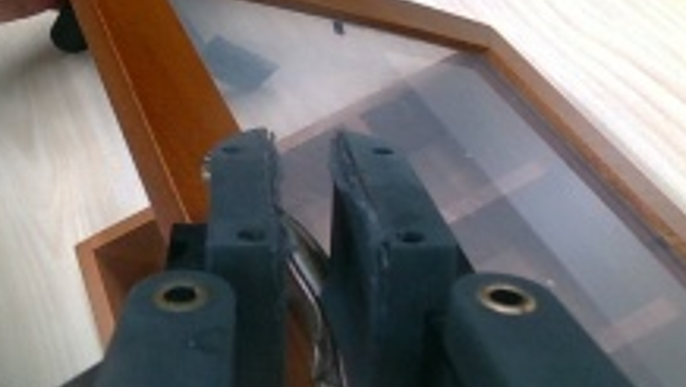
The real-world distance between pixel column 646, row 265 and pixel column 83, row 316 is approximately 24 centimeters.
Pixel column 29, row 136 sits 38 centimeters from the camera.
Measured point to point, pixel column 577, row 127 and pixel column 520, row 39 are 10 centimeters apart.
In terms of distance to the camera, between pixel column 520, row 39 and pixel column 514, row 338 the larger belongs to pixel column 520, row 39.
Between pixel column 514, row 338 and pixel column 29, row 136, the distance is 38 centimeters.
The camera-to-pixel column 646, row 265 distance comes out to 26 centimeters.
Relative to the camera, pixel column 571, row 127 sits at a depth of 29 centimeters.
